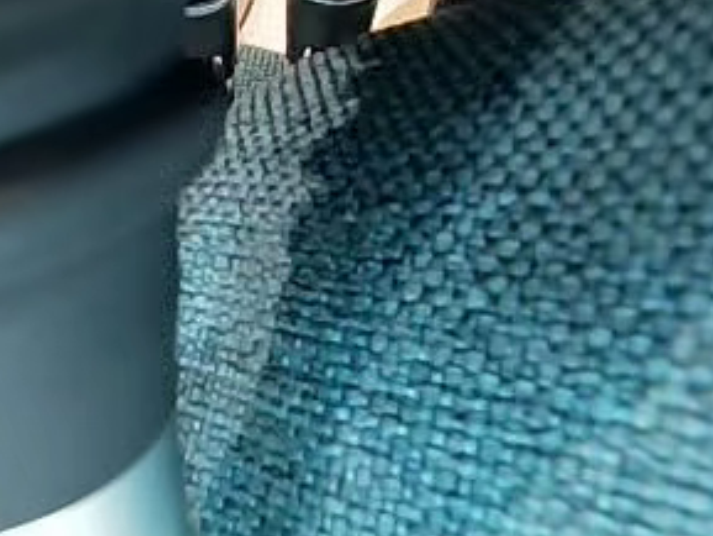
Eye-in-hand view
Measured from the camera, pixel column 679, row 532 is 3.1 inches away.
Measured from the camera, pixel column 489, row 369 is 3.5 inches away.
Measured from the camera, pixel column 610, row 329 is 3.3 inches away.
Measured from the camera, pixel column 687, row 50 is 3.3 inches away.
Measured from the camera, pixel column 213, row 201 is 4.0 inches away.
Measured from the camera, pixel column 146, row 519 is 2.8 inches away.
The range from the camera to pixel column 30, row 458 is 2.4 inches.
